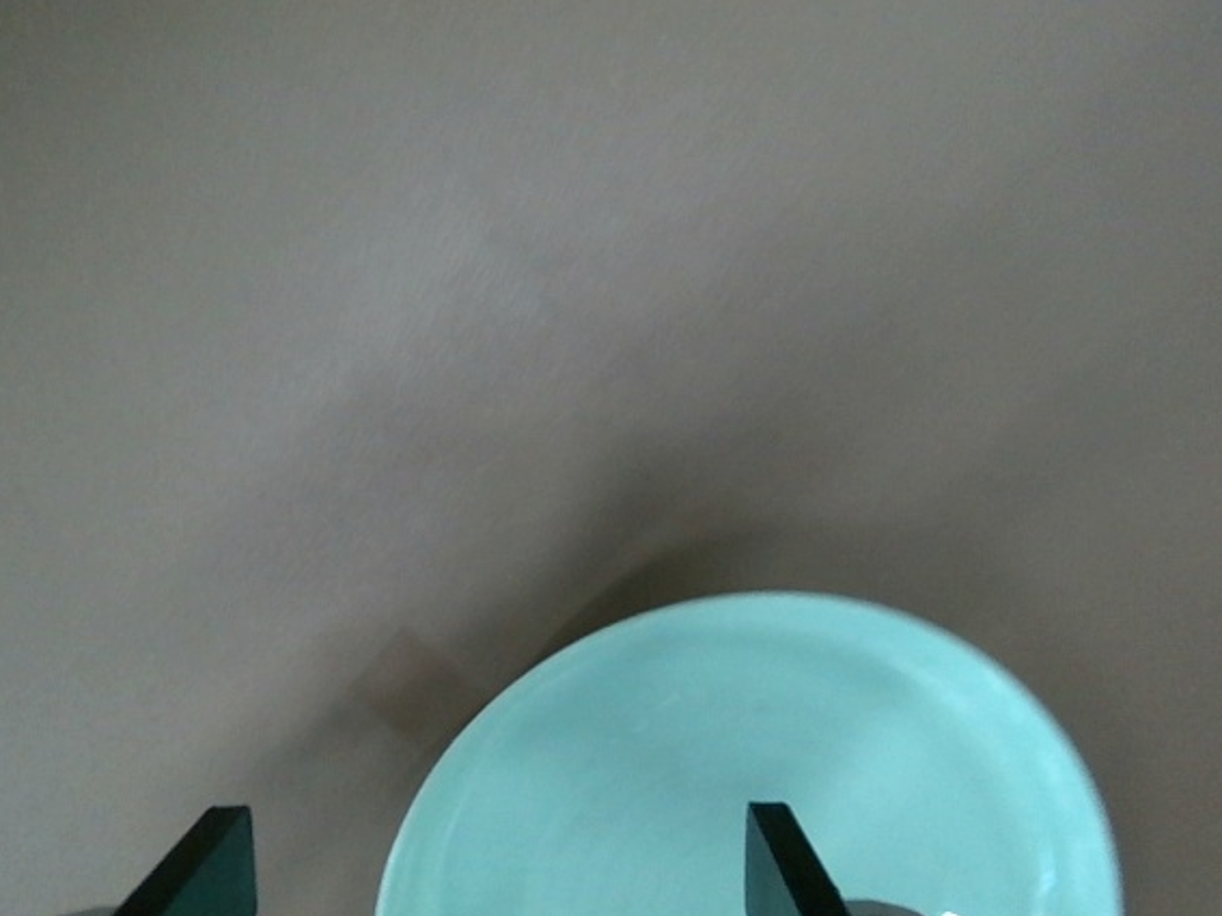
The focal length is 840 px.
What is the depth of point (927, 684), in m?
0.205
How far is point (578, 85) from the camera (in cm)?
19.8
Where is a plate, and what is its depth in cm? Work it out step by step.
Location: (561, 876)
Opposite edges: (393, 851), (1078, 757)
Span in pixels = sqrt((1078 - 393)^2 + (851 - 757)^2) = 691 px
Real span: about 16.6 cm
Depth = focal length * real span / span in pixels = 840 * 16.6 / 691 = 20.2 cm
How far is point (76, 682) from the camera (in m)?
0.207
